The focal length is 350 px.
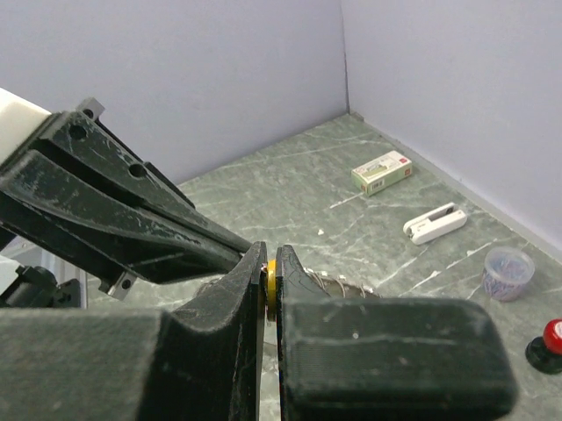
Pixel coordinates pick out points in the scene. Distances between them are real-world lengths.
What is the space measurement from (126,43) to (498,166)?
2.309 feet

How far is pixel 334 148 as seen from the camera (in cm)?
82.4

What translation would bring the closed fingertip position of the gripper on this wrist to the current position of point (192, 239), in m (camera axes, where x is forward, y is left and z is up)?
(0.027, 0.045, 0.001)

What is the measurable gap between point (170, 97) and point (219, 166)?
0.684 feet

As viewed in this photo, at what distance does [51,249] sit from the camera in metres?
0.180

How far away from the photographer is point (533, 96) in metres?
0.484

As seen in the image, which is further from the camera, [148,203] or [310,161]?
[310,161]

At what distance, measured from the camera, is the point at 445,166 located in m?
0.710

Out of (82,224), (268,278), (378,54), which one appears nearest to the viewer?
(268,278)

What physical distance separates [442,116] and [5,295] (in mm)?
764

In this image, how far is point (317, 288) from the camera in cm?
9.2

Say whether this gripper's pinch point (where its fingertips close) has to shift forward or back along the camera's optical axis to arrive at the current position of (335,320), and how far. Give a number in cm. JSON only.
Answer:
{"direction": "back", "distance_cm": 11.6}

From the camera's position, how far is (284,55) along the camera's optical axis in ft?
2.575

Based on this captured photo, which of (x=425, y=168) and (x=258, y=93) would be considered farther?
(x=258, y=93)

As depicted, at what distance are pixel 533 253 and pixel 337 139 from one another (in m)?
0.473

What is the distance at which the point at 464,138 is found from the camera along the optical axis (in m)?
0.633

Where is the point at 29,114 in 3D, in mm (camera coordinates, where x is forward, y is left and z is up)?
(176, 133, 48)

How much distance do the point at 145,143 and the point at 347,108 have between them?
1.751ft

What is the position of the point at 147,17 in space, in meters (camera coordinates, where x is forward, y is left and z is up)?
(0.623, 0.254, 0.348)

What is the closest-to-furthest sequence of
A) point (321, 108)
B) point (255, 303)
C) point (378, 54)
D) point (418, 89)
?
point (255, 303), point (418, 89), point (378, 54), point (321, 108)

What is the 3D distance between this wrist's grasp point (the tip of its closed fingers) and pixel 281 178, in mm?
633

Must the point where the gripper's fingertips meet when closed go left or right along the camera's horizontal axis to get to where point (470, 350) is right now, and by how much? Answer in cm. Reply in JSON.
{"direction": "right", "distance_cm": 2.0}

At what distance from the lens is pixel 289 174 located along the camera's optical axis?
0.781 metres

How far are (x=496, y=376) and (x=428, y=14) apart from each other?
68.6cm

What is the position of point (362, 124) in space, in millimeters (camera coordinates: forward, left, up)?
(876, -190, 211)

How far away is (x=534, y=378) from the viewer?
41.9cm

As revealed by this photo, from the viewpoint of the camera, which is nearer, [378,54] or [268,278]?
[268,278]
